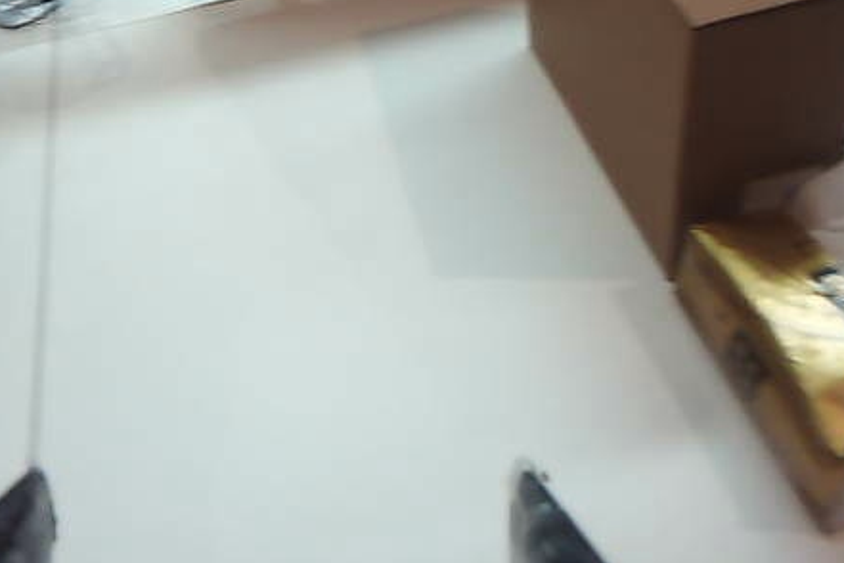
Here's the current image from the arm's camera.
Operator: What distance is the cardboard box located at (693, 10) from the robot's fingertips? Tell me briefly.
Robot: It's 33.1 centimetres.
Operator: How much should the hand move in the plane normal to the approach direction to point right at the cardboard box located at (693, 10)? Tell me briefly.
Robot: Shift 14.8 centimetres right and 4.7 centimetres down.
